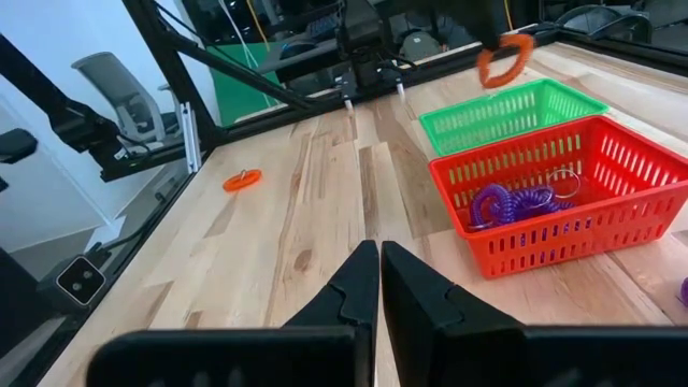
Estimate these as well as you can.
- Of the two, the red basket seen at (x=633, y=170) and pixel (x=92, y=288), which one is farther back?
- Farther: pixel (x=92, y=288)
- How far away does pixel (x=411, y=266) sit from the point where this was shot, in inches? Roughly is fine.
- I'd estimate 3 in.
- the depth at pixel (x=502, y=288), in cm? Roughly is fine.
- 26 cm or so.
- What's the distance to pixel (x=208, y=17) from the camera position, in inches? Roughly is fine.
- I'd say 125 in.
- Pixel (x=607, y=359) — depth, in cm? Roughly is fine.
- Roughly 3 cm from the viewpoint.
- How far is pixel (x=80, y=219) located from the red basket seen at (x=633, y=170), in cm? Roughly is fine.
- roughly 288 cm
